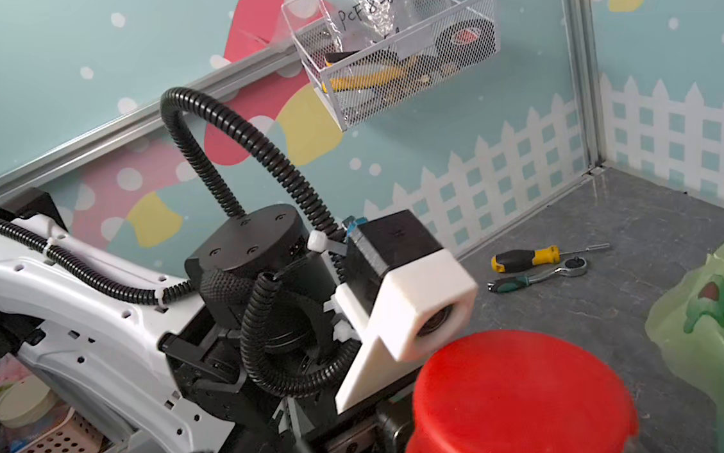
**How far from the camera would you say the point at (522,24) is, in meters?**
~0.746 meters

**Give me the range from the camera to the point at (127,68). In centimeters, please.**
~61.1 centimeters

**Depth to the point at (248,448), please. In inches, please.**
~17.8 inches

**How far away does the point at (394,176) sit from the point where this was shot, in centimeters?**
~77.8 centimeters

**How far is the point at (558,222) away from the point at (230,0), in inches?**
~24.1 inches

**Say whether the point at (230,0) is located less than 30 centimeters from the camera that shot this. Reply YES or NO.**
NO

